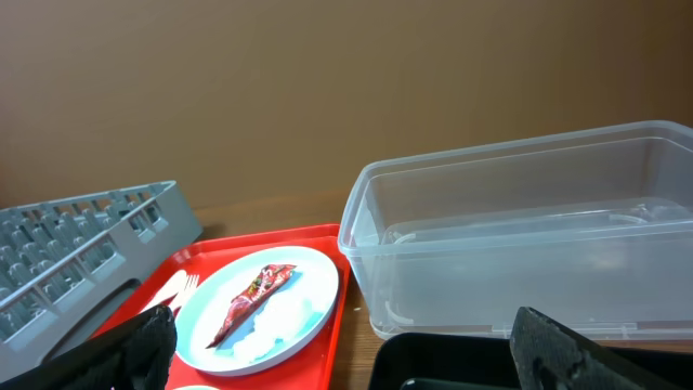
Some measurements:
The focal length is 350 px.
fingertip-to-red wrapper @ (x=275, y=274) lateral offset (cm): 8.4 to the left
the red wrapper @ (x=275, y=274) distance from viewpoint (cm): 42.7
